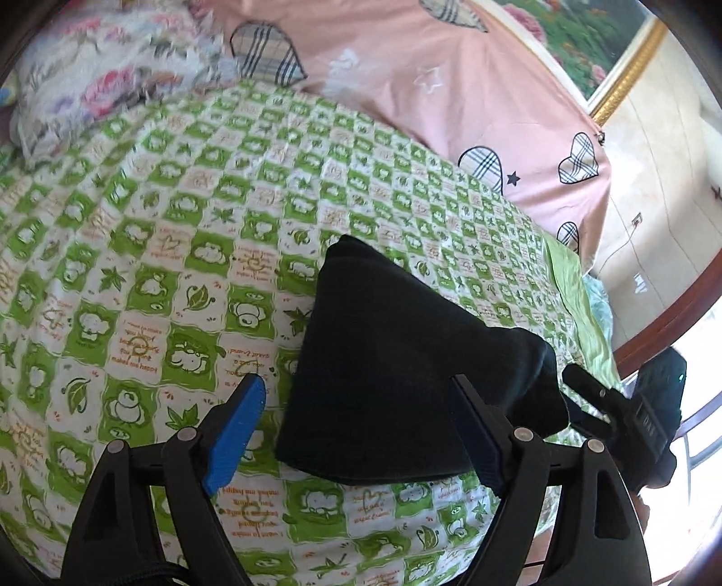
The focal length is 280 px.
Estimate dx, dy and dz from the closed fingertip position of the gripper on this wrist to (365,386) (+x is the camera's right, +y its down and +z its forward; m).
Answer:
(0.006, 0.011, 0.016)

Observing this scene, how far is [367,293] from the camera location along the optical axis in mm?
180

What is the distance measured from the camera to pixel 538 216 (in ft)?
2.302

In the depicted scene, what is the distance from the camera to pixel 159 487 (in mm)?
101

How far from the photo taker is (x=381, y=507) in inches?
6.30

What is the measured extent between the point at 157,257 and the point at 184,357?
9.3 cm

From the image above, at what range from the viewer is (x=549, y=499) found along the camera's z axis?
0.217 meters

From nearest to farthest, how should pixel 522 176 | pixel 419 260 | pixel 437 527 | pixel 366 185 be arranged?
pixel 437 527, pixel 419 260, pixel 366 185, pixel 522 176

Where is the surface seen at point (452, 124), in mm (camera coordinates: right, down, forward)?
(212, -389, 490)

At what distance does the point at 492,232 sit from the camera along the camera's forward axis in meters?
0.532

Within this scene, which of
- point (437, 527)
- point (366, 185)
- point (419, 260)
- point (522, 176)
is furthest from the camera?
point (522, 176)

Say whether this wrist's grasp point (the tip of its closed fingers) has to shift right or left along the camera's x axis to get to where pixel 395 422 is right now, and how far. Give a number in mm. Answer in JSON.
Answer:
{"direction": "right", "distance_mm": 23}

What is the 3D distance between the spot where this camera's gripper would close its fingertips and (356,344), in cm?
3.1

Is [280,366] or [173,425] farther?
[280,366]

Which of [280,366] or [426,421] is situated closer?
[426,421]

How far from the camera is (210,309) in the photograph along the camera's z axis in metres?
0.187

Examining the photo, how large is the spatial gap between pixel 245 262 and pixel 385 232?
0.630 feet

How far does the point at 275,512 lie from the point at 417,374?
123 mm

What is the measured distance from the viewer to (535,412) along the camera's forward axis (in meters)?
0.195

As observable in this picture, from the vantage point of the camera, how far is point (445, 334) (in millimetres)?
184

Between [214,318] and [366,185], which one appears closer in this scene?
[214,318]

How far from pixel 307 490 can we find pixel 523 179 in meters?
0.821

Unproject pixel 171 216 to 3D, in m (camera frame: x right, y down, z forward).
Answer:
(-0.169, -0.080, 0.208)

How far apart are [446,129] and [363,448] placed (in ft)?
2.022

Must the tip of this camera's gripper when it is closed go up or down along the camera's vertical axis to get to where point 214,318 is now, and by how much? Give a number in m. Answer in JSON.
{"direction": "up", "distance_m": 0.023}

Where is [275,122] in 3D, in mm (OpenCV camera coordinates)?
(-121, -277, 350)

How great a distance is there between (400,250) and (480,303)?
0.499 feet
